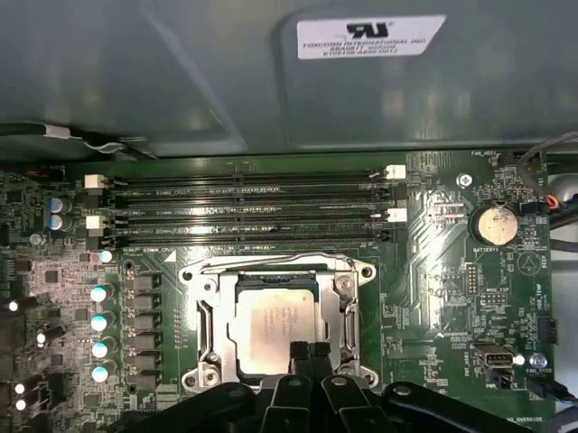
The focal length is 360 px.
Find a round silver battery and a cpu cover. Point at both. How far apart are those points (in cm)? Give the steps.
Round silver battery: pixel (496, 219), depth ≈ 18.0 cm
Cpu cover: pixel (348, 302), depth ≈ 18.1 cm
Offset in the image plane ≈ 8.6 cm
Depth offset = 18.1 − 18.0 = 0.1 cm
Total distance = √(offset in the image plane² + depth offset²) = √(8.6² + 0.1²) = 8.6 cm
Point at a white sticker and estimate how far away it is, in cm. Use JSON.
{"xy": [370, 37], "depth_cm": 7.9}
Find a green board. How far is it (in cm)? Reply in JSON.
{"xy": [433, 271], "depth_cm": 18.6}
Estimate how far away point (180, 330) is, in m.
0.189
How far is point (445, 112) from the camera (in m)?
0.133
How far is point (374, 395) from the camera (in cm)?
10.7
